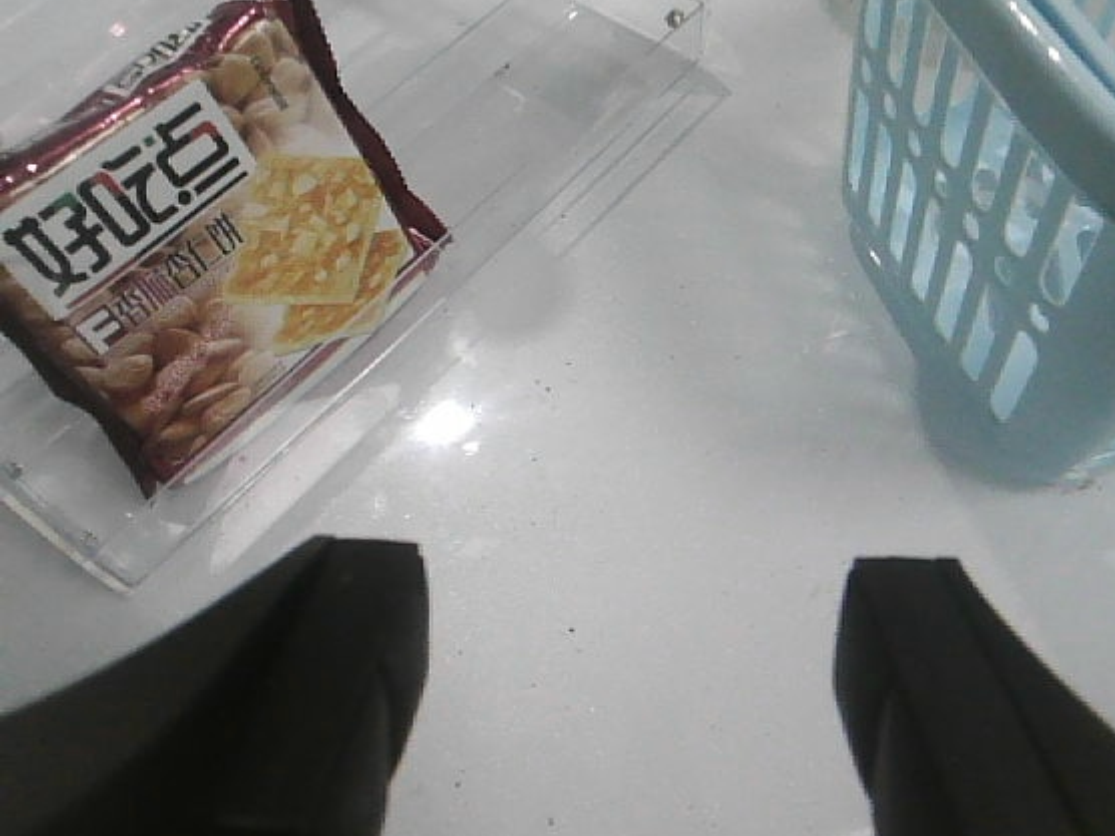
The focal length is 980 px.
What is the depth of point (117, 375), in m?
0.32
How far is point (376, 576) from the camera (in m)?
0.11
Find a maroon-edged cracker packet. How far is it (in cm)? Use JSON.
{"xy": [211, 227], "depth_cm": 32.4}
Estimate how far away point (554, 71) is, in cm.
48.8
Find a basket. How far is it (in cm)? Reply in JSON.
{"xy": [1063, 183], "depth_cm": 22.5}
